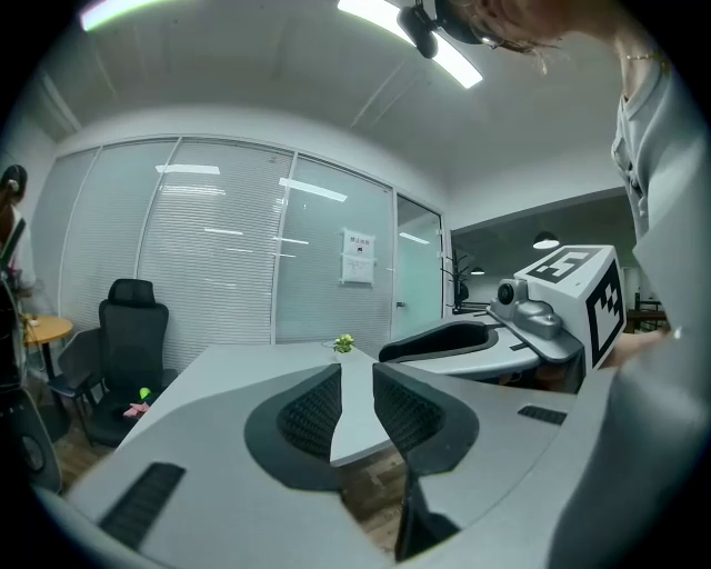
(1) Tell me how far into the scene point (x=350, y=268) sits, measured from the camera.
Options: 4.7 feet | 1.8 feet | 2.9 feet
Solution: 4.7 feet
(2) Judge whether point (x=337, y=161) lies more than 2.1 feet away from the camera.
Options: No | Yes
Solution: Yes
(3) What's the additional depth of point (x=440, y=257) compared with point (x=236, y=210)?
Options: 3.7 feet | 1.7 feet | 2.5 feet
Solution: 3.7 feet
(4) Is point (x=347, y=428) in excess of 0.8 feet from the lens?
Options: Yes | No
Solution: Yes
